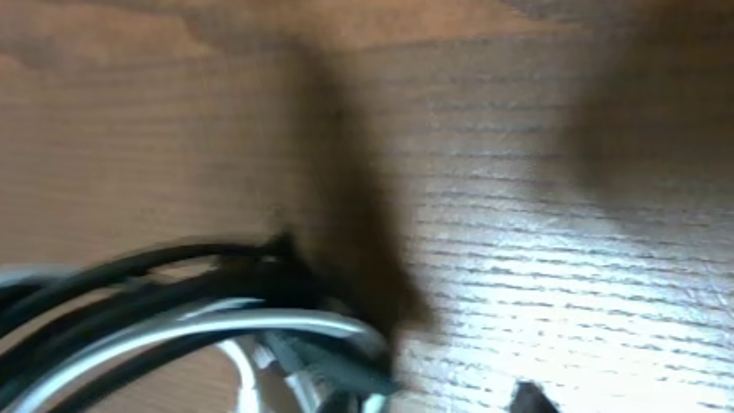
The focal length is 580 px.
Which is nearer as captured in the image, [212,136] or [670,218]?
[670,218]

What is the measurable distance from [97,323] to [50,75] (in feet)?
0.33

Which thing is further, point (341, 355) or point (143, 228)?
point (143, 228)

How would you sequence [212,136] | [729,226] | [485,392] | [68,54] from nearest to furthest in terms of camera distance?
[729,226], [485,392], [212,136], [68,54]

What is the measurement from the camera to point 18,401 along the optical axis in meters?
0.14

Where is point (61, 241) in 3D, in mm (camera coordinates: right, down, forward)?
(-113, 13, 225)

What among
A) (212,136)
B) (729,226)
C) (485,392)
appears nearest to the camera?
(729,226)

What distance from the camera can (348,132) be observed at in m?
0.15

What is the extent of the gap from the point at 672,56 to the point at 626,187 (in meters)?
0.03

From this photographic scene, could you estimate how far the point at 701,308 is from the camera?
0.12 meters

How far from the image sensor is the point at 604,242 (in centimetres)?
12.3

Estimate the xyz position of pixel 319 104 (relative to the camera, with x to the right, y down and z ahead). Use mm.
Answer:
(-12, -26, 153)

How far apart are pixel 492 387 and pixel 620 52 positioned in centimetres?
8.7

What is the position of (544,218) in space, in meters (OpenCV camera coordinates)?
(0.041, 0.003, 0.129)

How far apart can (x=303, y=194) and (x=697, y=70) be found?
10.1cm

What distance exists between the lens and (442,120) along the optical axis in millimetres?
136

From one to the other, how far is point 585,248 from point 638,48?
0.04 meters

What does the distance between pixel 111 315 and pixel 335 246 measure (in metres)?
0.06

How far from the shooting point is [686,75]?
10.8 cm

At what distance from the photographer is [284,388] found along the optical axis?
0.591 ft

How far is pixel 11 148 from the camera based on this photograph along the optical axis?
226 millimetres

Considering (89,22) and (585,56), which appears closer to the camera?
(585,56)

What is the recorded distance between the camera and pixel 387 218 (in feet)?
0.49
